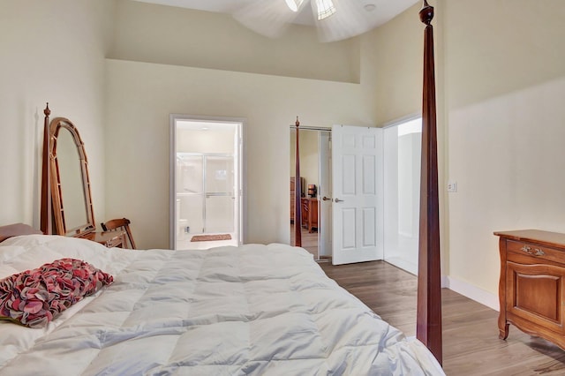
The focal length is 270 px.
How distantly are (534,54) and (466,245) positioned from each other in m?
1.81

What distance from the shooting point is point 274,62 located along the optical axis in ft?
13.4

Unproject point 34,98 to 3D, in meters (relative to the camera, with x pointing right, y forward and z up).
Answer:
(-1.91, 2.11, 0.69)

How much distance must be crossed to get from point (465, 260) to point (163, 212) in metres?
3.54

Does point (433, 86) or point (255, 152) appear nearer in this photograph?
point (433, 86)

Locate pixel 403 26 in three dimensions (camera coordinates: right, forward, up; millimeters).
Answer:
(1616, 3674, 2160)

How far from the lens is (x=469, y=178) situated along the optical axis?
2.80 meters

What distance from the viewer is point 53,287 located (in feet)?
3.39

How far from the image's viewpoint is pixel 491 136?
2570 millimetres

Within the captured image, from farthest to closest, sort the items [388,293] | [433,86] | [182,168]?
[182,168] → [388,293] → [433,86]

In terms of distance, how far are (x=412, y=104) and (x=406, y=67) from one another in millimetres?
533

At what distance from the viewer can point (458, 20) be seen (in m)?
2.92

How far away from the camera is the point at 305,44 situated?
4.20 metres

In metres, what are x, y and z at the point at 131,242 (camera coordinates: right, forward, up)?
(-1.83, 3.30, -0.65)

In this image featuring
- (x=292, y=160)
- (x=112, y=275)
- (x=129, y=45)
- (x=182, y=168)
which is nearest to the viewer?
(x=112, y=275)

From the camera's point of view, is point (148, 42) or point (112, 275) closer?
point (112, 275)

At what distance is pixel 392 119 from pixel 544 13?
185 cm

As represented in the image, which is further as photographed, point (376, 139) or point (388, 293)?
point (376, 139)

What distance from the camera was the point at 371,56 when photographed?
13.8 feet

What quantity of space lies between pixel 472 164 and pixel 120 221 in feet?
12.9

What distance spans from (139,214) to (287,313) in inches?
121

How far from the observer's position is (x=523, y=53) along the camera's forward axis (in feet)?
7.59

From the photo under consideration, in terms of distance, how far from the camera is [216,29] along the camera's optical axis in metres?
3.88
